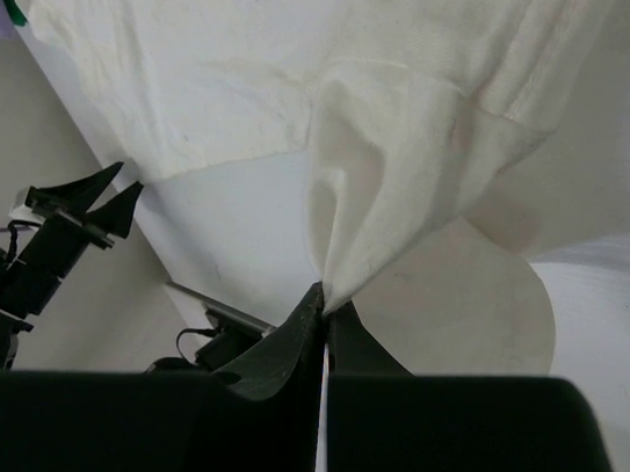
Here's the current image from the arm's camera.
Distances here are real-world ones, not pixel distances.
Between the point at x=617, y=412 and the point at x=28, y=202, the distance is 631 millimeters.
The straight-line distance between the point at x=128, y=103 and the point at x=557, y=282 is 454 millimeters.
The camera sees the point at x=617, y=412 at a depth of 213 millimeters.
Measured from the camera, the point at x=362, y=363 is 83 millimeters away.
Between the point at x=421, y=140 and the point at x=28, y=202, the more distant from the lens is the point at x=28, y=202.
